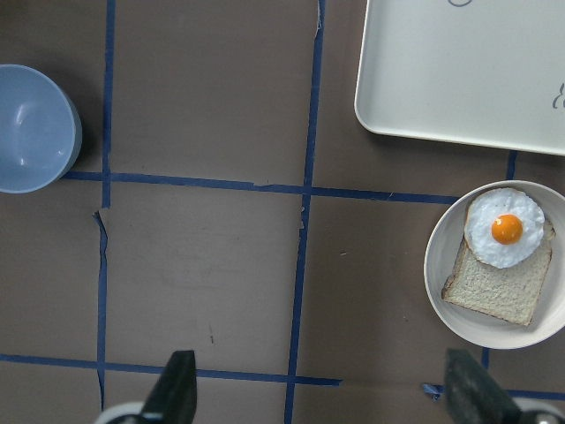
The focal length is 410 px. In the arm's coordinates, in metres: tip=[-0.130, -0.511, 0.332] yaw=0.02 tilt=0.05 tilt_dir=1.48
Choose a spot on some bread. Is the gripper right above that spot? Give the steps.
Bread: pixel (505, 293)
Where the gripper would land: (295, 244)
Gap right in the image ≈ 0.246 m
Gap up in the image ≈ -0.061 m
Image right, in the arm's axes = (cos(yaw), sin(yaw)) = (cos(0.02), sin(0.02)) = (1.000, 0.020)
Image up, in the arm's axes = (-sin(yaw), cos(yaw)) = (-0.020, 1.000)
Move = gap right × image right + gap up × image up = 0.246 × (1.000, 0.020) + (-0.061) × (-0.020, 1.000) = (0.247, -0.056) m
New position = tip + move = (-0.130, -0.511) + (0.247, -0.056) = (0.117, -0.567) m
Distance to move = √(0.247² + (-0.056)²) = 0.253 m
Lined up (within 0.02 m)? 0.253 ≥ 0.02, so no
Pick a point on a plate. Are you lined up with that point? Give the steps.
Plate: pixel (479, 329)
Where the gripper would land: (295, 244)
Gap right in the image ≈ 0.218 m
Gap up in the image ≈ -0.104 m
Image right, in the arm's axes = (cos(yaw), sin(yaw)) = (cos(0.02), sin(0.02)) = (1.000, 0.020)
Image up, in the arm's axes = (-sin(yaw), cos(yaw)) = (-0.020, 1.000)
Move = gap right × image right + gap up × image up = 0.218 × (1.000, 0.020) + (-0.104) × (-0.020, 1.000) = (0.220, -0.100) m
New position = tip + move = (-0.130, -0.511) + (0.220, -0.100) = (0.090, -0.611) m
Distance to move = √(0.220² + (-0.100)²) = 0.242 m
Lined up (within 0.02 m)? 0.242 ≥ 0.02, so no
